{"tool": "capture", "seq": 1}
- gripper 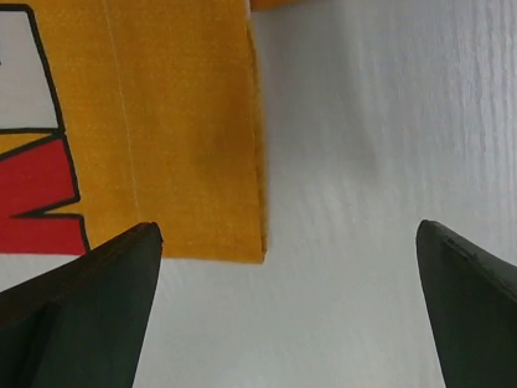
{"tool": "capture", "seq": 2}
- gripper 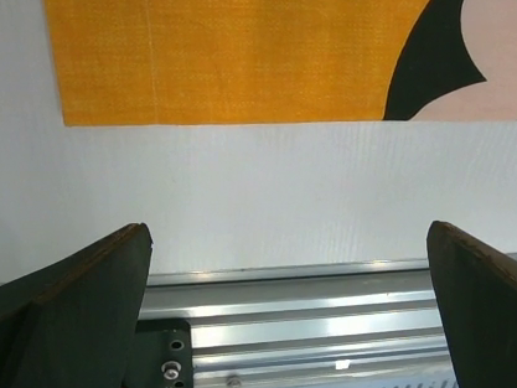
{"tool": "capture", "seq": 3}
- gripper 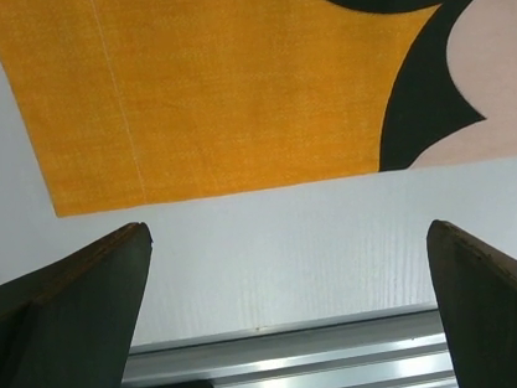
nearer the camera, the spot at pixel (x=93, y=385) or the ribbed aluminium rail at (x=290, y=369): spot at pixel (x=93, y=385)
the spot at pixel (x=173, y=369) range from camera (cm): 33
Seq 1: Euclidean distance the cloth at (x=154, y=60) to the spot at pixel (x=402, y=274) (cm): 12
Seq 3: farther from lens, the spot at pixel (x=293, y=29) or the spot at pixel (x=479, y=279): spot at pixel (x=293, y=29)
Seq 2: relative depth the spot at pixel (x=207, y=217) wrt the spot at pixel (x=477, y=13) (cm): 5
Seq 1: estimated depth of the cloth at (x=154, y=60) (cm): 16
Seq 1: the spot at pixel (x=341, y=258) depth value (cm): 18
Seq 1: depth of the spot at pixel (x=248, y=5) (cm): 14
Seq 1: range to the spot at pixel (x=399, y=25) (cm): 14
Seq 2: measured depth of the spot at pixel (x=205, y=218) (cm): 29
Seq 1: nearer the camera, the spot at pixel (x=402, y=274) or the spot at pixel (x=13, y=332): spot at pixel (x=13, y=332)
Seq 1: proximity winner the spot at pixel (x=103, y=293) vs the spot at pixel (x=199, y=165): spot at pixel (x=103, y=293)
